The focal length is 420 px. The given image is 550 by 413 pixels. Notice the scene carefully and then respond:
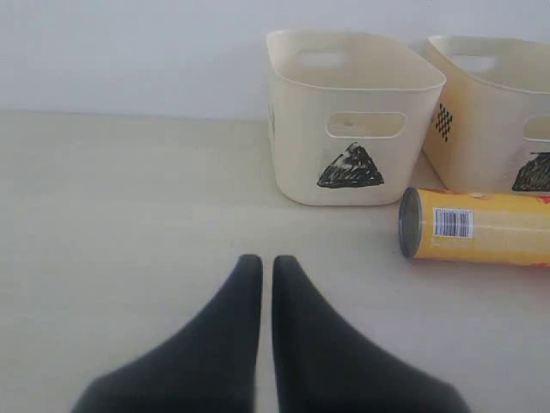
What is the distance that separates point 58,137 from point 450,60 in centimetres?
54.8

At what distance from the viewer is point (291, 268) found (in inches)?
4.29

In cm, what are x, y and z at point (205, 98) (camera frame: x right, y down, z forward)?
(-10.9, -14.3, 68.4)

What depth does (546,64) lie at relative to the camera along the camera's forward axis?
2.004 feet

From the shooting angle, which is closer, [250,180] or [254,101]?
[250,180]

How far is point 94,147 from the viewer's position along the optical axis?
59.5 centimetres

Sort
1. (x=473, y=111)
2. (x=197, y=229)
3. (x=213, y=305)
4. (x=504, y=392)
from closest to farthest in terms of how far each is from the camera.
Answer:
1. (x=213, y=305)
2. (x=504, y=392)
3. (x=197, y=229)
4. (x=473, y=111)

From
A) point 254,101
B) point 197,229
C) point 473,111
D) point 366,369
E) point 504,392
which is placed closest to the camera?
point 366,369

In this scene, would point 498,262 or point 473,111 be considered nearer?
point 498,262

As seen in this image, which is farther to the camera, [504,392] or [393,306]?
[393,306]

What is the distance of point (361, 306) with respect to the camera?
36.3 centimetres

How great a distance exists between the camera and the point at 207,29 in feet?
2.050

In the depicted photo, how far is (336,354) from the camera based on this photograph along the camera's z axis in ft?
0.221

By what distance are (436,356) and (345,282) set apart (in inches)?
3.73

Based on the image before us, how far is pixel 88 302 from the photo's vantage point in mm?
355

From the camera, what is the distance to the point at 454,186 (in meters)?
0.534

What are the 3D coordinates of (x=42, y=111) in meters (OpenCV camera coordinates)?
(-0.375, -0.123, 0.695)

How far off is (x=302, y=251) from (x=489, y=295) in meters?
0.172

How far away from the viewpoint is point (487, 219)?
368 mm

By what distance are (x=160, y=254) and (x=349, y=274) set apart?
181 millimetres

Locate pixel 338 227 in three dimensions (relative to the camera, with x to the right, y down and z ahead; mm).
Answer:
(70, 44, 458)

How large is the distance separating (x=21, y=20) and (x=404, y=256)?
2.003 ft

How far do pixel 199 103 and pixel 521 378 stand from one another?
555 mm
